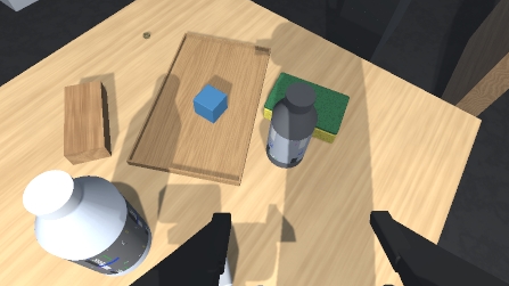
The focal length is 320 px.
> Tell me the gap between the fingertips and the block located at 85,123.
approx 339 millimetres
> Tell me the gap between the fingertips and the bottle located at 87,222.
approx 168 millimetres
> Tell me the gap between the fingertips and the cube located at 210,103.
approx 284 millimetres
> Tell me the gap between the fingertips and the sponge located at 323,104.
approx 296 millimetres
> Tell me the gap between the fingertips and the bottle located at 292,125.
approx 188 millimetres
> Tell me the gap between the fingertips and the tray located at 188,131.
approx 299 millimetres
